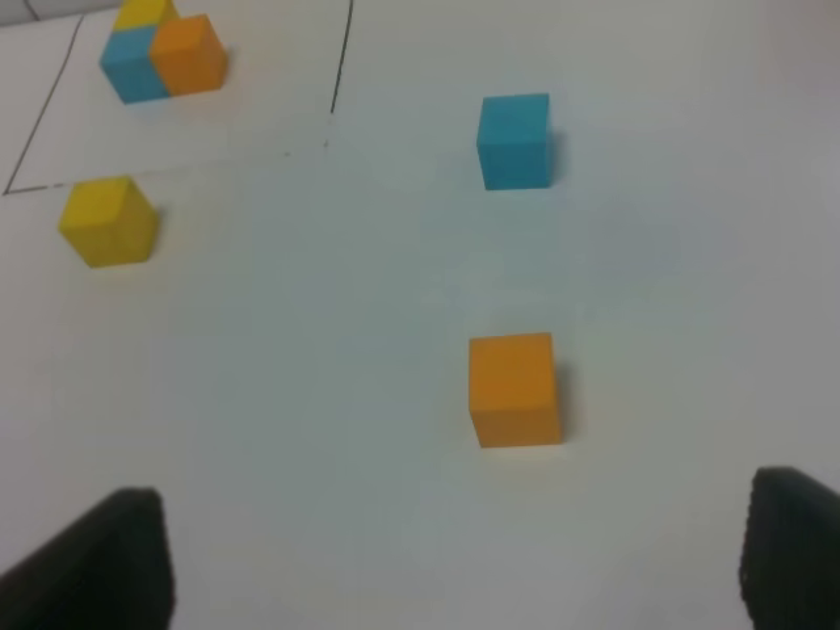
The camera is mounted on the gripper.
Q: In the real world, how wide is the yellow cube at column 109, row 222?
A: about 0.060 m
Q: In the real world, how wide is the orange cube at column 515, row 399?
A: about 0.040 m
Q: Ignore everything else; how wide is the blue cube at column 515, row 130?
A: about 0.041 m
